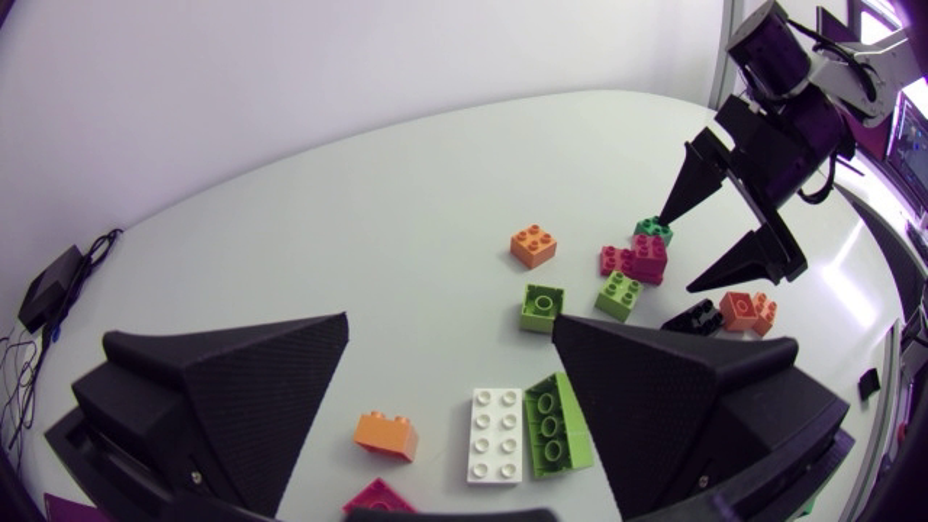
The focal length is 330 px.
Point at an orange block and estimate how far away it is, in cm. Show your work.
Position in the image: (532, 245)
Opposite edges: (519, 232), (546, 258)
Apparent size = √((546 - 519)² + (258 - 232)²) = 37 px
Actual size ≈ 3.5 cm
Distance from the camera = focal length × actual size / apparent size = 330 × 3.5 / 37 = 31.2 cm
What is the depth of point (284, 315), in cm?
27.0
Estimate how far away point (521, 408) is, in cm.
18.2
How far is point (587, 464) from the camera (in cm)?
13.8
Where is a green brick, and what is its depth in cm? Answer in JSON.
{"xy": [616, 297], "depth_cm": 23.8}
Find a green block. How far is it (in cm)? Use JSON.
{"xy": [558, 434], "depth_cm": 16.2}
